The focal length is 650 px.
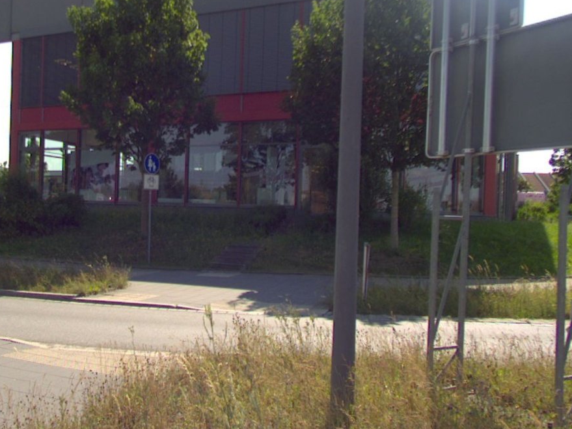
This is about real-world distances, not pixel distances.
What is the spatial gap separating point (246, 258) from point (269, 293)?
4.86 m

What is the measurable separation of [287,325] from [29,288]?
5.78 metres

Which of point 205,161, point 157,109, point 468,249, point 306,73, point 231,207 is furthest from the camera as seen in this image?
point 205,161

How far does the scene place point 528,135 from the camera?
5219 millimetres

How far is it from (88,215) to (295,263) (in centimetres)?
1087

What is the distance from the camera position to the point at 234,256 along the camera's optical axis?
18.5 meters

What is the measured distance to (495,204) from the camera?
29351 mm

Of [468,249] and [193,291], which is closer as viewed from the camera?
[468,249]

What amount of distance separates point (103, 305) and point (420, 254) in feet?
33.8

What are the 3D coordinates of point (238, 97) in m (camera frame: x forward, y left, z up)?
(26.80, 1.98, 4.67)

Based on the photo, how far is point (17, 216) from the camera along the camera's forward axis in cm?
2138

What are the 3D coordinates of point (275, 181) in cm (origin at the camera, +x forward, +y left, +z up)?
(2633, 48, 125)

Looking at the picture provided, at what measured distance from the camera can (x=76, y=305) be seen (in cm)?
1148

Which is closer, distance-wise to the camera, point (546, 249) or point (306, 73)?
point (306, 73)

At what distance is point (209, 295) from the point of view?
13.1 m

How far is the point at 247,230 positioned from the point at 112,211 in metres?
6.46

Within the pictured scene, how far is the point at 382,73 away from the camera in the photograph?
16.7 m

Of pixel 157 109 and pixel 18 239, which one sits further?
pixel 18 239

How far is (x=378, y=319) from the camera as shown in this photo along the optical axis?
10.8 meters

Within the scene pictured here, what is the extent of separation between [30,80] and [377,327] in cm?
2575

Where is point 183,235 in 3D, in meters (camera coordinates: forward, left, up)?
(21.30, 3.40, -0.69)

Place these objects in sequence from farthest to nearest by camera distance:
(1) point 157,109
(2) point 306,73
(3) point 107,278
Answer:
(1) point 157,109 → (2) point 306,73 → (3) point 107,278

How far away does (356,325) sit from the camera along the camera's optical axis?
1013 cm
